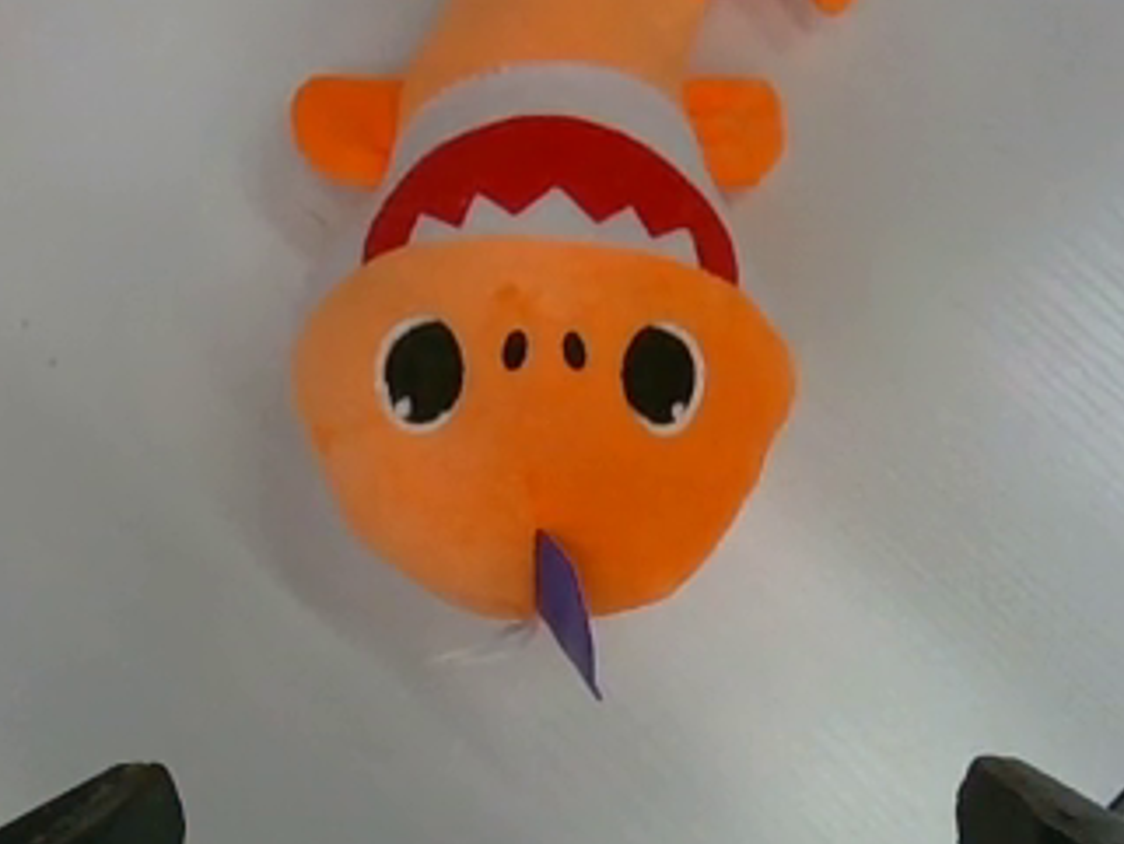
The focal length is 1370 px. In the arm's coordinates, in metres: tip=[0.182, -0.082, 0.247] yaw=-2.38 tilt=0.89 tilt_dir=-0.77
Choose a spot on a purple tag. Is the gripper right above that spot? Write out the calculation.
Purple tag: pixel (565, 614)
Spot straight below the gripper: (618, 707)
Gap right in the image ≈ -0.009 m
Gap up in the image ≈ 0.024 m
Image right, in the arm's axes = (cos(yaw), sin(yaw)) = (cos(-2.38), sin(-2.38)) = (-0.724, -0.690)
Image up, in the arm's axes = (-sin(yaw), cos(yaw)) = (0.690, -0.724)
Move = gap right × image right + gap up × image up = -0.009 × (-0.724, -0.690) + 0.024 × (0.690, -0.724) = (0.023, -0.011) m
New position = tip + move = (0.182, -0.082) + (0.023, -0.011) = (0.205, -0.093) m
Length of the move = √(0.023² + (-0.011)²) = 0.025 m
Lined up (within 0.02 m)? 0.025 ≥ 0.02, so no
